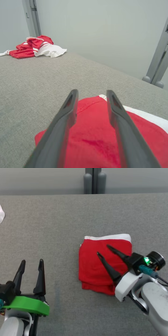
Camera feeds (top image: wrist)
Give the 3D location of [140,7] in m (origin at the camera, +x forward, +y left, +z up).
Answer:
(0.488, -0.251, 0.337)

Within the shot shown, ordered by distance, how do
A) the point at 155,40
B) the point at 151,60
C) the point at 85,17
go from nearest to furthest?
the point at 155,40 < the point at 151,60 < the point at 85,17

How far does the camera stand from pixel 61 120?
77mm

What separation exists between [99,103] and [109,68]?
24.7cm

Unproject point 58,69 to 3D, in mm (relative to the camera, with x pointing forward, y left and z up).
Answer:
(371, 83, 46)

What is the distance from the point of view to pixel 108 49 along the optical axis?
686 mm

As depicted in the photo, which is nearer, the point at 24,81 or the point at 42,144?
the point at 42,144

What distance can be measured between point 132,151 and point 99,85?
25.1 centimetres

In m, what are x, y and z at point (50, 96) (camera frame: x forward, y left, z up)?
(0.268, 0.077, -0.030)

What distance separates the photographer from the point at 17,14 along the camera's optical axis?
0.847 m

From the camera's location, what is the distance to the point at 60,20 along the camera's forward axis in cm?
84.2

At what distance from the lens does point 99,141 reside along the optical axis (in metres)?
0.142

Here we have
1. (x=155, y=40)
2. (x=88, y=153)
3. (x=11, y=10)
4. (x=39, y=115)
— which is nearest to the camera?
(x=88, y=153)

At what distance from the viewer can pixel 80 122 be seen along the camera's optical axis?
167mm

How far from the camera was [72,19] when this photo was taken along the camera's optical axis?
2.511ft

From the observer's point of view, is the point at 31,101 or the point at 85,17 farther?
the point at 85,17

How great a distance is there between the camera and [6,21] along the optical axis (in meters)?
0.807

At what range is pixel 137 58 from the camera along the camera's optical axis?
0.594m

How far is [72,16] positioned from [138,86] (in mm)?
665

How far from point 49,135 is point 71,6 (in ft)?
2.753

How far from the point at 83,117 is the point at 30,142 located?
0.099 m

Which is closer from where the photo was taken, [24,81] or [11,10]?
[24,81]

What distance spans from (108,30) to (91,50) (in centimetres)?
17.8
